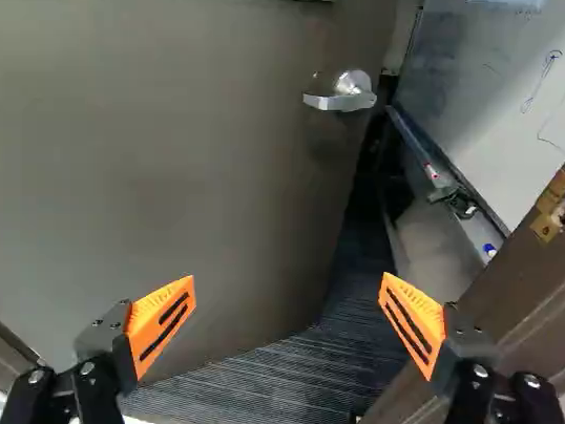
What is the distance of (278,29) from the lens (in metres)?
0.413

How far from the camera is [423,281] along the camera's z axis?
1278 millimetres

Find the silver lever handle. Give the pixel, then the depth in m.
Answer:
(343, 98), 0.466 m

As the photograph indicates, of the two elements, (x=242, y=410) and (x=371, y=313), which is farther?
(x=371, y=313)

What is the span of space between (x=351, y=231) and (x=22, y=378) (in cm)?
173.7

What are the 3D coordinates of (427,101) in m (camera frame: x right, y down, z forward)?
(0.718, -0.547, 1.264)

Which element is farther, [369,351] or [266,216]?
[369,351]

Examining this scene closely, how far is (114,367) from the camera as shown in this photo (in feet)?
0.347

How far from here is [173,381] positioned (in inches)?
36.60

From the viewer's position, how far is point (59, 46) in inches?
13.04

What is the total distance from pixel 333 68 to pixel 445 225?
42.72 inches

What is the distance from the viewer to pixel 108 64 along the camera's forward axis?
361mm

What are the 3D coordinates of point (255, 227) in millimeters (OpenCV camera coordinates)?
(-70, 40, 652)

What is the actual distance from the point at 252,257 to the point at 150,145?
0.394 metres

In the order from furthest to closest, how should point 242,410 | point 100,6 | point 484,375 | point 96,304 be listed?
point 242,410 > point 96,304 > point 100,6 > point 484,375

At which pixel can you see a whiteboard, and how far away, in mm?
(504,78), 723 mm

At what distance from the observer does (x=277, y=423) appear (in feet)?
2.797

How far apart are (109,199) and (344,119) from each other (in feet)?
1.658

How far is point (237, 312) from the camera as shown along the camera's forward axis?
2.800 feet
